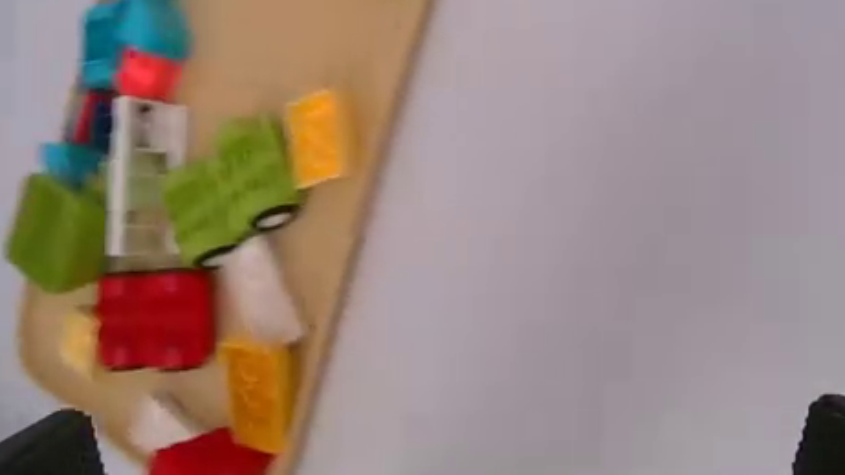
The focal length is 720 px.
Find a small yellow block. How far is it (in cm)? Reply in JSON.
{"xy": [257, 367], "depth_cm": 38.6}
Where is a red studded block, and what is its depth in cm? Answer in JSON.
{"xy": [200, 470], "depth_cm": 37.2}
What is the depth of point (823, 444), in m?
0.088
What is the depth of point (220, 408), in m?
0.429
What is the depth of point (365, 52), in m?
0.395
